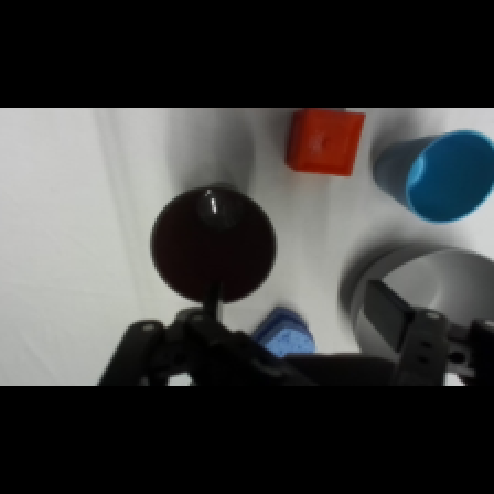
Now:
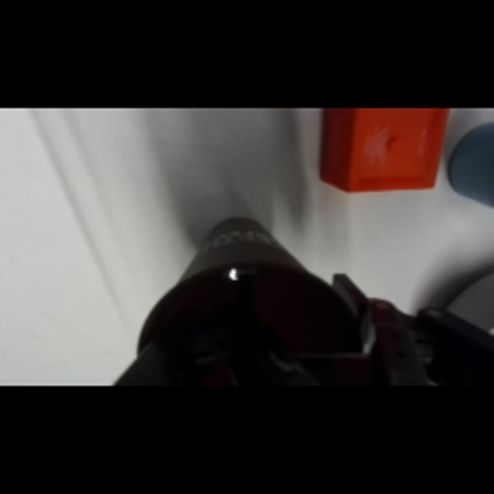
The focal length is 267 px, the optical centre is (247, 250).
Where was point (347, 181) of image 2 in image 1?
[296, 164]
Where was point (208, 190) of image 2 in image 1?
[204, 160]
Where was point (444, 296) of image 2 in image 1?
[367, 264]
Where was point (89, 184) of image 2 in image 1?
[118, 143]
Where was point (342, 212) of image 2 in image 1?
[299, 190]
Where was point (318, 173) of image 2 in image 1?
[284, 159]
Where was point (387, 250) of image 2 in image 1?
[328, 223]
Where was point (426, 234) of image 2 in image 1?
[357, 215]
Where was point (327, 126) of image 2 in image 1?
[292, 126]
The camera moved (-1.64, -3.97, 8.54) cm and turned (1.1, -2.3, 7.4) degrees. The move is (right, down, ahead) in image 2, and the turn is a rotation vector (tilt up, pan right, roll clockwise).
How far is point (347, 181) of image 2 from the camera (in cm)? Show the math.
Same point in image 1: (296, 164)
Lens distortion: small
With the camera's turn undone = (296, 164) rotated by (-1.1, 2.3, -7.4) degrees = (296, 163)
Disparity in x = 296 - 347 = -51 px
Pixels from centre = 296 - 247 = 49 px
Depth = (focal length × move right - pixels from centre × move ahead) / disparity = (267 × (-1.64) - 49 × 8.54) / (-51) = (-437.88 - 418.46) / (-51) = -856.34 / (-51) = 16.8 cm
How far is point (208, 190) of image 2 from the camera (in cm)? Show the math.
Same point in image 1: (204, 160)
Lens distortion: small
With the camera's turn undone = (204, 160) rotated by (-1.1, 2.3, -7.4) degrees = (204, 172)
Disparity in y = 172 - 190 = -18 px
Pixels from centre = 172 - 250 = -78 px
Depth = (focal length × move down - pixels from centre × move ahead) / disparity = (267 × (-3.97) - (-78) × 8.54) / (-18) = (-1059.99 - (-666.12)) / (-18) = -393.87 / (-18) = 21.9 cm
